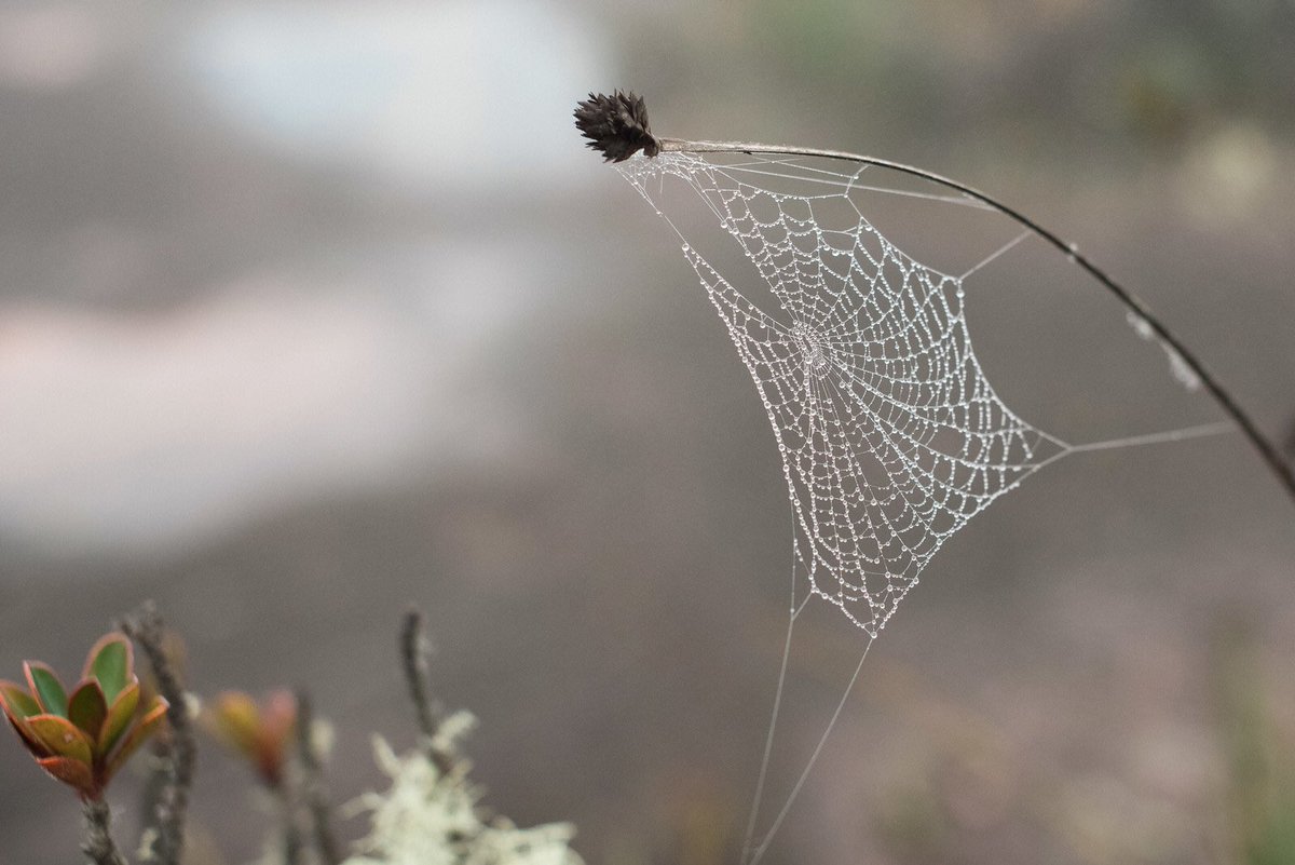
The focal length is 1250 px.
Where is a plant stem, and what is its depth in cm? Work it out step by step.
Location: (422, 690)
Edge pixels: (407, 612), (442, 774)
Size in the image = sqrt((442 - 407)^2 + (774 - 612)^2) = 166 px
Actual size ≈ 3.6 cm
Distance from the camera = focal length * actual size / size in the image = 1250 * 3.6 / 166 = 27.1 cm
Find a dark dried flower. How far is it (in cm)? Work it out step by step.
Location: (616, 125)
Edge pixels: (578, 104), (659, 151)
Size in the image = sqrt((659 - 578)^2 + (151 - 104)^2) = 94 px
Actual size ≈ 1.5 cm
Distance from the camera = focal length * actual size / size in the image = 1250 * 1.5 / 94 = 19.9 cm
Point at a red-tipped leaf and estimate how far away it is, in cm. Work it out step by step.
Location: (136, 737)
Edge pixels: (101, 781), (164, 701)
Size in the image = sqrt((164 - 101)^2 + (781 - 701)^2) = 102 px
Actual size ≈ 1.8 cm
Distance from the camera = focal length * actual size / size in the image = 1250 * 1.8 / 102 = 22.1 cm
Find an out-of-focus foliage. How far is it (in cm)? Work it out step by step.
Location: (255, 729)
Edge pixels: (215, 698), (286, 755)
Size in the image = sqrt((286 - 215)^2 + (755 - 698)^2) = 91 px
Actual size ≈ 2.1 cm
Distance from the camera = focal length * actual size / size in the image = 1250 * 2.1 / 91 = 28.8 cm
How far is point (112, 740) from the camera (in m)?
0.222
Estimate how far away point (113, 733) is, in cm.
22.2
